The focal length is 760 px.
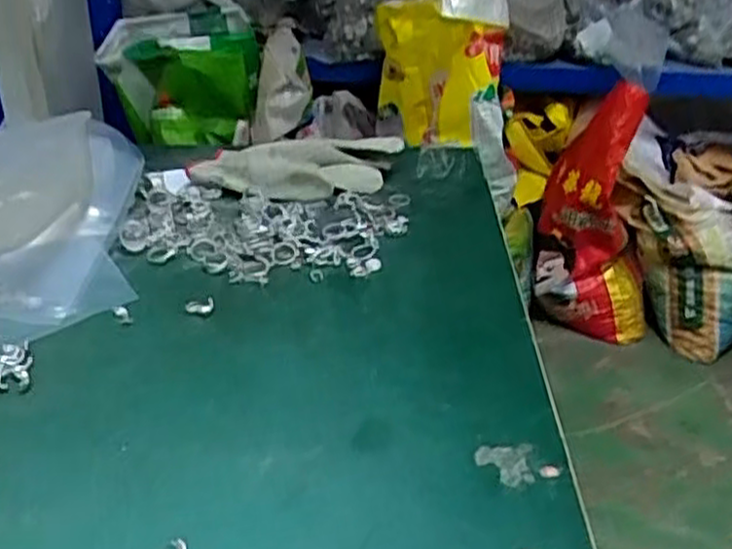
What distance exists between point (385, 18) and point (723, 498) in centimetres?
111.0

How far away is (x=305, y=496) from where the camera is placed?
407mm

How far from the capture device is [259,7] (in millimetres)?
1826

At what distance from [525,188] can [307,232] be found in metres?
1.287

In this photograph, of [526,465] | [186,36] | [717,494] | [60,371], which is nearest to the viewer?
[526,465]

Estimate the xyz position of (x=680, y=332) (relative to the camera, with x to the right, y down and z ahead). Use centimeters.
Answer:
(72.9, 13.4, 176.7)

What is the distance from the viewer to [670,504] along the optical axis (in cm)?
136.0

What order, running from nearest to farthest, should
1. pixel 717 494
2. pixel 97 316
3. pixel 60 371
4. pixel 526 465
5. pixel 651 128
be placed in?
pixel 526 465 < pixel 60 371 < pixel 97 316 < pixel 717 494 < pixel 651 128

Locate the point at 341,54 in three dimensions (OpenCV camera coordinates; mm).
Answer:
(-58, -515, 1791)

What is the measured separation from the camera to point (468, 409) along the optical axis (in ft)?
1.548

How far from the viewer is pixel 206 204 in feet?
2.325

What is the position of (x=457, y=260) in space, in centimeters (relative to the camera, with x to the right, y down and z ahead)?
(7.5, -1.1, 62.0)

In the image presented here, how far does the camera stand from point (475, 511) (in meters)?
0.401

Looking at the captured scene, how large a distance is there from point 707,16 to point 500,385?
1635 millimetres

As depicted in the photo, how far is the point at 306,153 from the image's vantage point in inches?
28.68

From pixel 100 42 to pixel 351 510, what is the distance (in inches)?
58.63

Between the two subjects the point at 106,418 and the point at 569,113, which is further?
the point at 569,113

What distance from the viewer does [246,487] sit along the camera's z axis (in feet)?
1.360

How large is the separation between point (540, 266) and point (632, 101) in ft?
1.377

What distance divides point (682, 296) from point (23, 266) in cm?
154.0

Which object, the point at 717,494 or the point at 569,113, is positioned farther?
the point at 569,113

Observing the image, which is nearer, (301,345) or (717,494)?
(301,345)

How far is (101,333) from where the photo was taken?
1.768 ft
